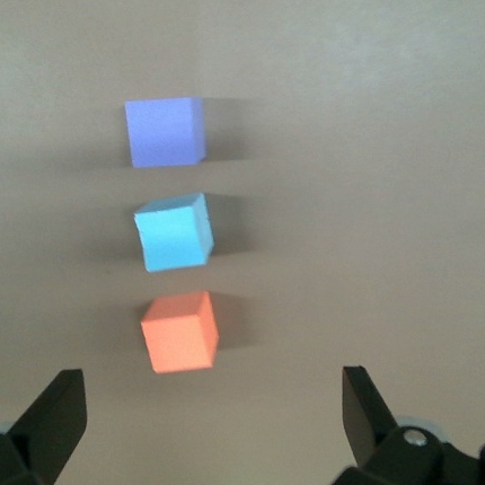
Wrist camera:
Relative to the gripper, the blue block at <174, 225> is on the left.
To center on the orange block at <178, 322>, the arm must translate left.
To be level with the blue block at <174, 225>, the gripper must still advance 10.1 in.
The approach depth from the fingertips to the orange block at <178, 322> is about 10.9 in.
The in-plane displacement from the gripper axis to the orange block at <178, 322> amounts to 2.1 in left and 3.2 in down.
